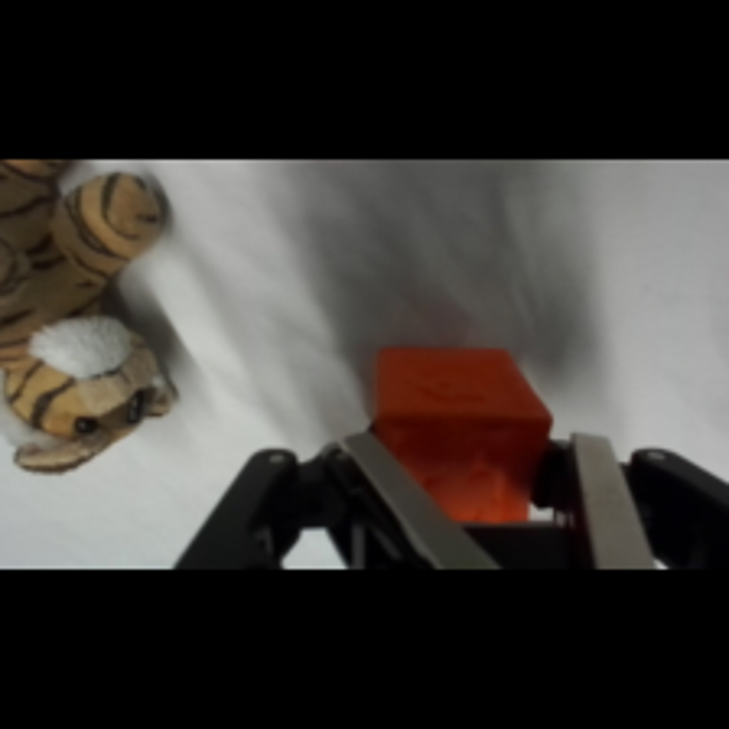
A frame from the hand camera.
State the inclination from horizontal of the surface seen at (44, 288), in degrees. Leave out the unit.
83
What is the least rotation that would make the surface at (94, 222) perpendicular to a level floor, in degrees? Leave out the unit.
81
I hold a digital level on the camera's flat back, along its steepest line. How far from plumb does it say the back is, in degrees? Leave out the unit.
65
